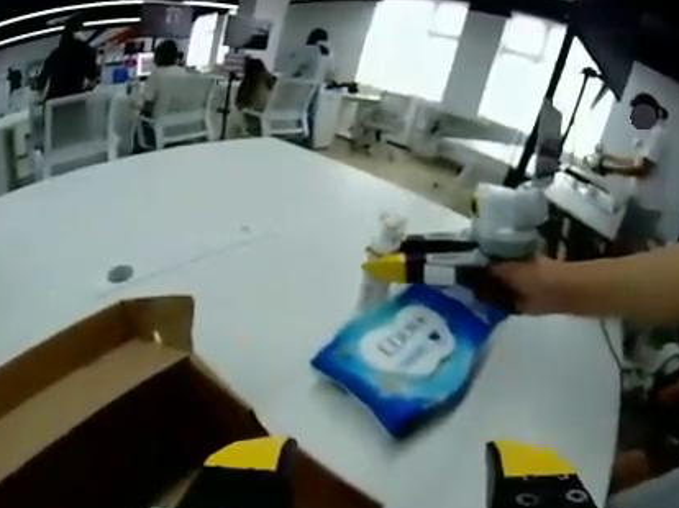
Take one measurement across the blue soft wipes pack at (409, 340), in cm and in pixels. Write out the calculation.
Real size ≈ 12.4 cm
Edge pixels: (373, 309), (465, 389)
Size in the image = √((465 − 373)² + (389 − 309)²) = 122 px
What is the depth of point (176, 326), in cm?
21.9
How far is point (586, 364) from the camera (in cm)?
43.8
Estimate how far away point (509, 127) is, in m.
4.03
